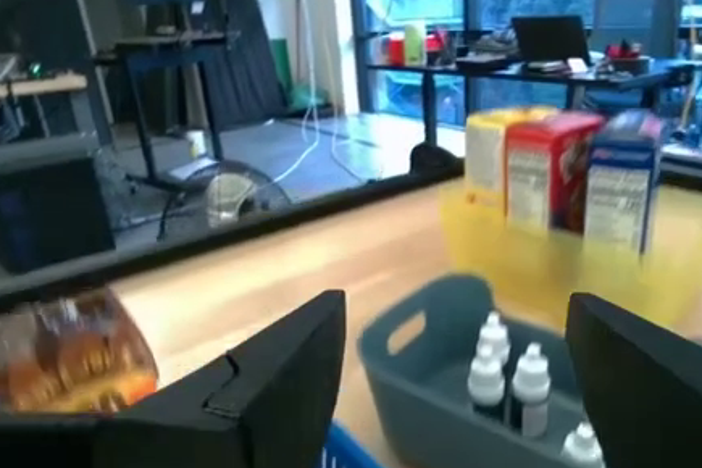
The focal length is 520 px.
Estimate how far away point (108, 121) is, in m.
3.462
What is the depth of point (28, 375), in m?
0.177
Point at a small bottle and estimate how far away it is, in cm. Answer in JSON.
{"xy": [486, 381], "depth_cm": 25.3}
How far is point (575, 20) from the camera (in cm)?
210.1
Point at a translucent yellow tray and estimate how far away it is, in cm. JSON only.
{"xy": [539, 267], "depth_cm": 36.8}
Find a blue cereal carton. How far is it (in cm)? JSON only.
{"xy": [625, 146], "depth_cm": 33.0}
